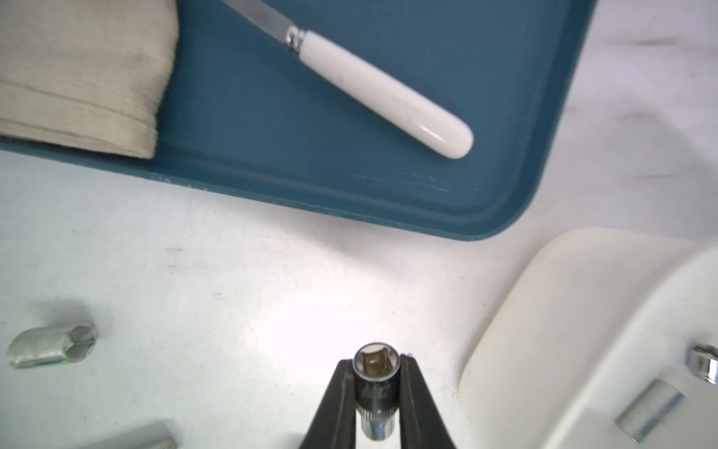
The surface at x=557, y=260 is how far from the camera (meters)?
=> From where the picture was taken, the surface at x=557, y=260 is about 0.129 m away.
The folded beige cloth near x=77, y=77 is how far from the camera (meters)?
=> From where the picture was taken, the folded beige cloth near x=77, y=77 is about 0.080 m away.
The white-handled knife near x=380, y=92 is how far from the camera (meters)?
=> From where the picture was taken, the white-handled knife near x=380, y=92 is about 0.102 m away.
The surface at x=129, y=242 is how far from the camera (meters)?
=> From where the picture was taken, the surface at x=129, y=242 is about 0.111 m away.
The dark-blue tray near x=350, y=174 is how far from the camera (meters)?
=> From where the picture was taken, the dark-blue tray near x=350, y=174 is about 0.120 m away.
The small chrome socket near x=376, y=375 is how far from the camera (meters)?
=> From where the picture was taken, the small chrome socket near x=376, y=375 is about 0.081 m away.
